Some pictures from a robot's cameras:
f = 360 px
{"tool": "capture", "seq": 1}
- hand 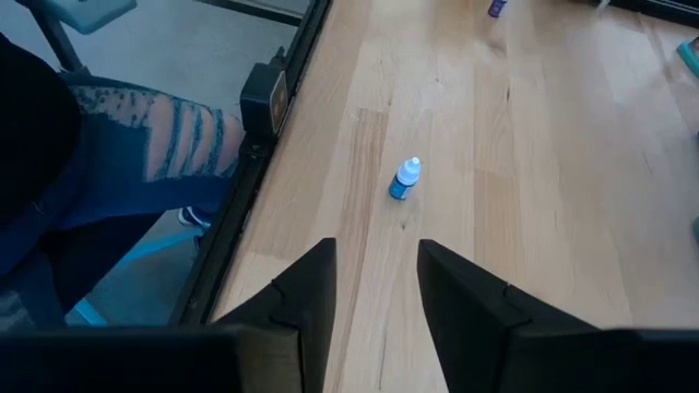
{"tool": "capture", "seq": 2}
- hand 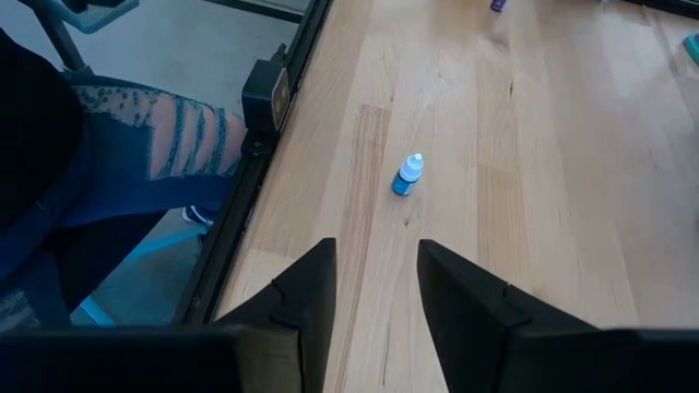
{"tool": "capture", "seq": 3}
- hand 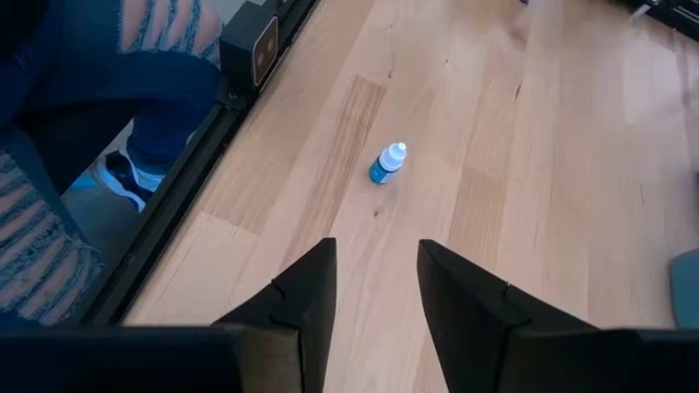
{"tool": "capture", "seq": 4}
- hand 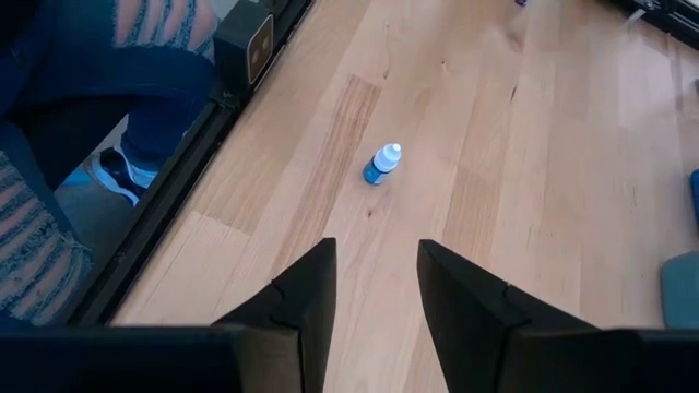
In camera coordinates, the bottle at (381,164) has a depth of 27.0 centimeters.
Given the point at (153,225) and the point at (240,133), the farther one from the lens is the point at (240,133).
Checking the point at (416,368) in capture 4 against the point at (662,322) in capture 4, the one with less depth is the point at (416,368) in capture 4.
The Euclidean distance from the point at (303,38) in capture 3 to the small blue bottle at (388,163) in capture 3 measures 16.0 centimeters.
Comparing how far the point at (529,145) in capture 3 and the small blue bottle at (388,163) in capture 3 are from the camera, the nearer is the small blue bottle at (388,163) in capture 3.
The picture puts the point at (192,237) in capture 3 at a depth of 24.4 centimeters.
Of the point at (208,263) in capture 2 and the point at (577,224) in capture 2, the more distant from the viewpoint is the point at (577,224) in capture 2.
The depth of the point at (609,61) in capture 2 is 47.8 centimeters.
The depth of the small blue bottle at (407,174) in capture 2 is 29.5 centimeters.
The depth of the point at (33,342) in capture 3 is 3.3 centimeters.
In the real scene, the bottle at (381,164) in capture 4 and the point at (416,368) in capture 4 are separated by 15.0 centimeters, point to point.
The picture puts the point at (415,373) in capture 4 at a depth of 25.0 centimeters.
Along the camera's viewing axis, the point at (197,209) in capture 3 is 25.2 centimeters out.
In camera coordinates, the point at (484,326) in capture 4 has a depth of 6.6 centimeters.
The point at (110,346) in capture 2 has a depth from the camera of 3.3 centimeters.
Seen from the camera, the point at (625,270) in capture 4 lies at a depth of 34.1 centimeters.
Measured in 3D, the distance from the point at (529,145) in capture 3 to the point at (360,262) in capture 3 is 22.4 centimeters.
